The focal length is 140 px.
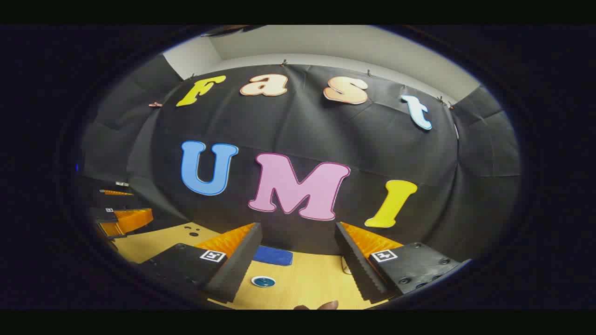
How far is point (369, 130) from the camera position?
0.493 meters

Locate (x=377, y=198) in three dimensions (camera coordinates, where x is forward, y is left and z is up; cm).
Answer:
(53.0, -34.2, -9.9)

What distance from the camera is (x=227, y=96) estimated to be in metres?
0.512

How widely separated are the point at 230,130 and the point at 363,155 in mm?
572

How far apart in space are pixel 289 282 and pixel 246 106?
90.4cm

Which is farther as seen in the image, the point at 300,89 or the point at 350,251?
the point at 300,89

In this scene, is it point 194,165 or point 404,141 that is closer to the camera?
point 404,141

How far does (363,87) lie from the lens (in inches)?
17.84

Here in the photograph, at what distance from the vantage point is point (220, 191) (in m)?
0.561

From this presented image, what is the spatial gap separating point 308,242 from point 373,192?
0.386 metres

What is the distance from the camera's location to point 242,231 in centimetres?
12.4

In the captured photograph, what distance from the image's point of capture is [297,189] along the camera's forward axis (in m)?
0.541

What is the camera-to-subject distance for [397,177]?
50.6 cm

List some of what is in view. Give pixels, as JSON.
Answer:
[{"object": "small blue lid", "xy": [263, 281]}]

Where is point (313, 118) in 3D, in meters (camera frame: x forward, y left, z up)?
(0.509, -0.058, 0.268)

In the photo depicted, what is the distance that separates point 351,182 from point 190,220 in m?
0.900

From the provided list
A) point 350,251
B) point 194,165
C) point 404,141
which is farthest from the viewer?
point 194,165

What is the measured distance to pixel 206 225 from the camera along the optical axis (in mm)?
644
